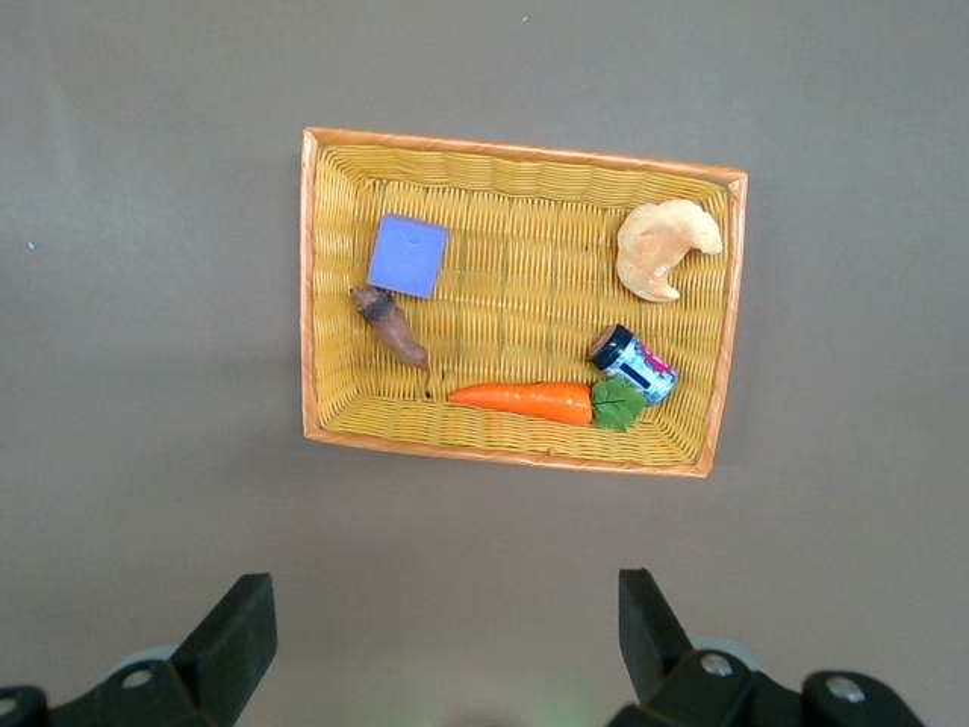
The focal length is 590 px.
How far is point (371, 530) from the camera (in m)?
0.638
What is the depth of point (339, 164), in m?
0.528
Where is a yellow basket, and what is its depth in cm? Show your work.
Location: (311, 303)
Opposite edges: (300, 284), (736, 325)
Span in the image = √((736 − 300)² + (325 − 284)²) = 438 px
True span ≈ 39.5 cm
Distance from the camera = focal length × true span / span in the image = 590 × 39.5 / 438 = 53.2 cm
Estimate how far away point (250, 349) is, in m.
0.606
